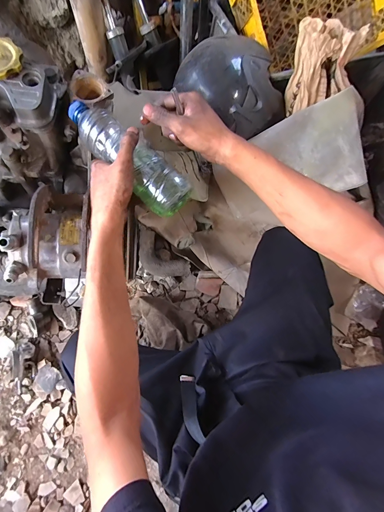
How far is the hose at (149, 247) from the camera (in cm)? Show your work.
Edge pixels: (138, 226), (190, 272)
Physical span ~ 23.8 cm
Span in the image = sqrt((190 - 138)**2 + (272 - 226)**2) = 69 px
Focal length ~ 270 px
Depth = focal length * physical span / span in the image = 270 * 23.8 / 69 = 93.1 cm
